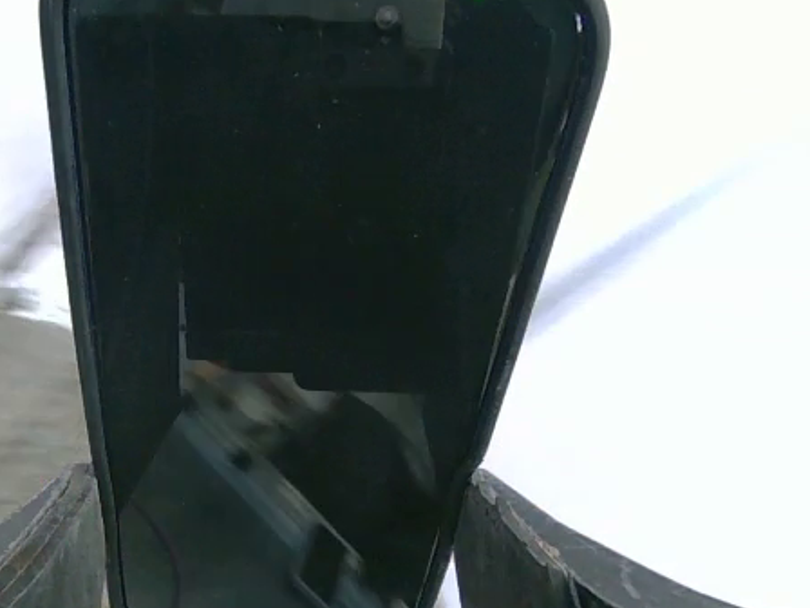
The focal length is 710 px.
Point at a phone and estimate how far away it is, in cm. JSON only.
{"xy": [319, 152], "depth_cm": 10.5}
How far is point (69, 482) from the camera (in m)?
0.13
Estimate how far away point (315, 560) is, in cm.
15.4
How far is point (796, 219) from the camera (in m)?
0.81
